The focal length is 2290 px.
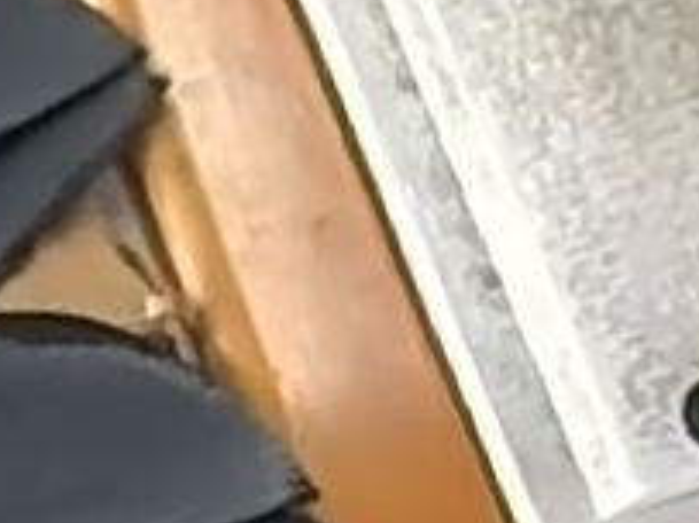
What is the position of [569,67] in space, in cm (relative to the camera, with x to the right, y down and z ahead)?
(3.4, -3.0, 35.6)

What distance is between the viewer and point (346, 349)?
34.3cm

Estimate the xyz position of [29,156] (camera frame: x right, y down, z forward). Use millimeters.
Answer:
(-50, -17, 360)

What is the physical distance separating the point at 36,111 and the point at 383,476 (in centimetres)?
8.2

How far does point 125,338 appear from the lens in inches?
13.62

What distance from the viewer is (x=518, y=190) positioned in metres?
0.351

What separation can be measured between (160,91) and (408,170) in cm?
4.1

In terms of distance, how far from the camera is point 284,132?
35.9 centimetres

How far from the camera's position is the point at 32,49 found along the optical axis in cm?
36.4

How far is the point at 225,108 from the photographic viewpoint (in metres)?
0.361

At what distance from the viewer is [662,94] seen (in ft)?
1.155

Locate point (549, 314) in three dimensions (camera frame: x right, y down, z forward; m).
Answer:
(0.029, 0.008, 0.342)

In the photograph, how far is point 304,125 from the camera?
360 millimetres

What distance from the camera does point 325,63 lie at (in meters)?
0.363
